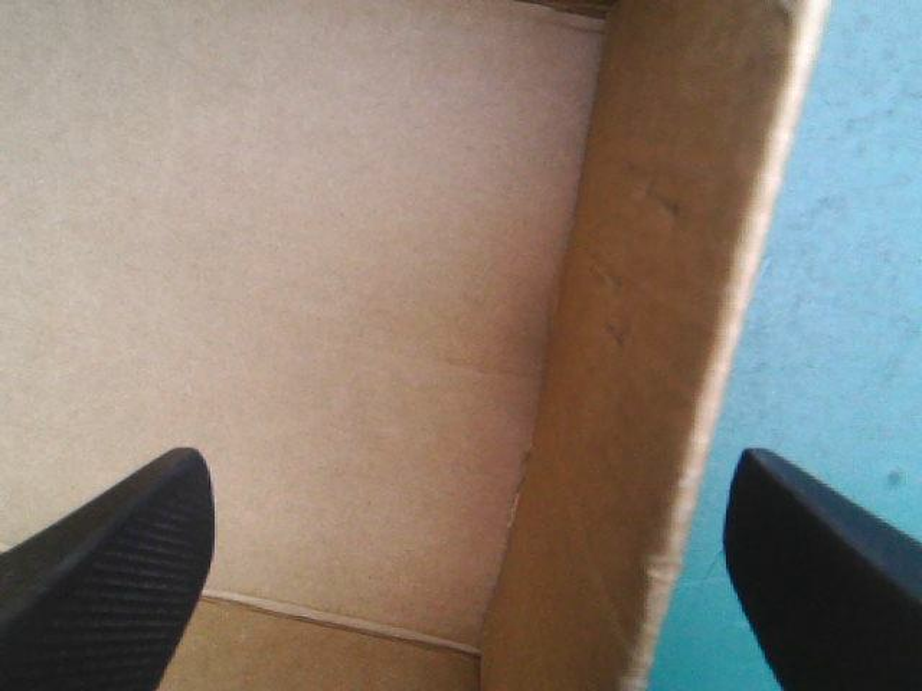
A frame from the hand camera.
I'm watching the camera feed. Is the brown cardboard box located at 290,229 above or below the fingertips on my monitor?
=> Above
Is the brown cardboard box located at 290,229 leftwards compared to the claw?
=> Yes
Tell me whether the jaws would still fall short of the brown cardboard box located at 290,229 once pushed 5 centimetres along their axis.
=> Yes
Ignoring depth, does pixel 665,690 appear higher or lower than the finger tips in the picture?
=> Lower
